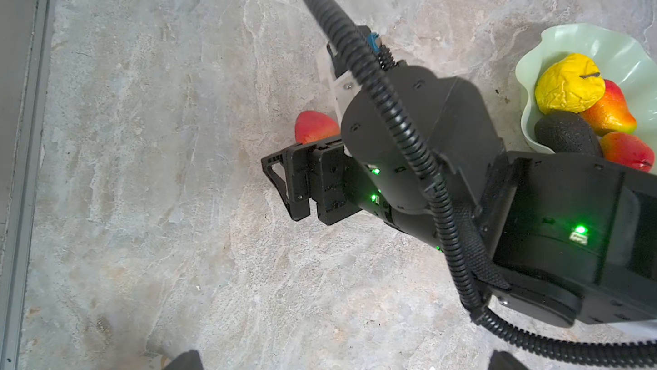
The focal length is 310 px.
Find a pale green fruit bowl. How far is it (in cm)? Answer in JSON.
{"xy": [651, 92], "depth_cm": 43.8}
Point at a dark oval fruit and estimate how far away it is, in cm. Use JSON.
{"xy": [564, 132], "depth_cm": 39.8}
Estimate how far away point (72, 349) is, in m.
0.297
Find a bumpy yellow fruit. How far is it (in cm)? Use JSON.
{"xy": [569, 87], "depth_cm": 41.0}
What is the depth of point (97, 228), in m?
0.324
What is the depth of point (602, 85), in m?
0.408
